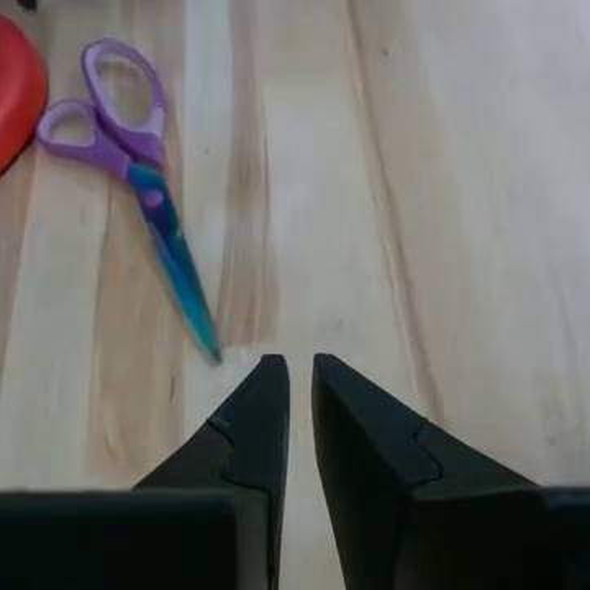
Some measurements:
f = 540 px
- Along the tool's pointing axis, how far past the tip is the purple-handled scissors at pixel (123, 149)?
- 0.200 m
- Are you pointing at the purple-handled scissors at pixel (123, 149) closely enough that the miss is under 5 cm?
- no
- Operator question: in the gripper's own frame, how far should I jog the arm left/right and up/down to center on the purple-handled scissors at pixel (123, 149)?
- left: 0.082 m, then up: 0.027 m
